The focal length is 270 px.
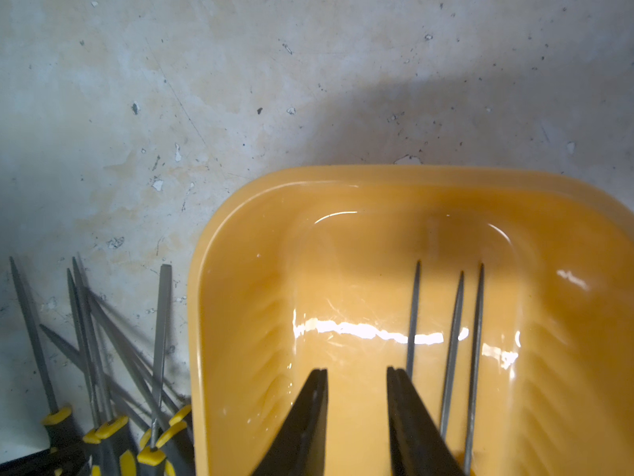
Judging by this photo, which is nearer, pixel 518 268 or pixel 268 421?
pixel 518 268

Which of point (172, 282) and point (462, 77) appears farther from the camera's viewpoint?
point (172, 282)

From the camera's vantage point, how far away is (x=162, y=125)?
18.0 centimetres

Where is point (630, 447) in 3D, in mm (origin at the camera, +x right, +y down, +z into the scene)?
(111, 70, 83)

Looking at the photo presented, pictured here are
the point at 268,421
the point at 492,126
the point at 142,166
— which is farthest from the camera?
the point at 142,166

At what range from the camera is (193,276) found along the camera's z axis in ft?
0.346

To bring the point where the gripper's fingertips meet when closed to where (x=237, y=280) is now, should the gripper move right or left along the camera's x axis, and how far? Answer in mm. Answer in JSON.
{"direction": "left", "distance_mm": 48}

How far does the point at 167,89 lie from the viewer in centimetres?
17.5

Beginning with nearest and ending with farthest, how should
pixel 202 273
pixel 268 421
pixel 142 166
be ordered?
pixel 202 273 → pixel 268 421 → pixel 142 166

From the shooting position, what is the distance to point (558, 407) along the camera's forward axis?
12.2 cm

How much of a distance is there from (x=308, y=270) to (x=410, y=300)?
62mm

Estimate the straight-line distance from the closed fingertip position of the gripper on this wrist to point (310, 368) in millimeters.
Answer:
83

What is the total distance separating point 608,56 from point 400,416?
0.177 meters

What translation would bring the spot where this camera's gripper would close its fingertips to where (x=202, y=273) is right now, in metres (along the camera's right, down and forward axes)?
(-0.054, -0.037, 0.009)

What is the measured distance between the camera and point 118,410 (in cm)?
22.4

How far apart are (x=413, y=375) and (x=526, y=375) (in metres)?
0.061

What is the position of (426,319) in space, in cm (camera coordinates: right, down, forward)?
(6.4, 4.4, 14.9)

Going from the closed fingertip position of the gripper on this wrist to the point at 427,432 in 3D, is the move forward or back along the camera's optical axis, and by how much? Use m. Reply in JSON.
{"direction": "back", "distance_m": 0.033}

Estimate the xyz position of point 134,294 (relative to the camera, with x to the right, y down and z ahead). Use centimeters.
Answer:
(-12.7, 3.7, 20.6)

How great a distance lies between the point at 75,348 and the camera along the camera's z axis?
0.749 ft

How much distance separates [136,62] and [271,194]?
152mm

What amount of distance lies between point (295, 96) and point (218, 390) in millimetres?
144

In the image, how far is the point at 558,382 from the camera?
12.1cm

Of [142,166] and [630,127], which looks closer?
[630,127]

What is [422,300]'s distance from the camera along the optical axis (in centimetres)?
14.8

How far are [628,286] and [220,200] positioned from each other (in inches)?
7.73

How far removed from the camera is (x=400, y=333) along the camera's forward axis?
153mm
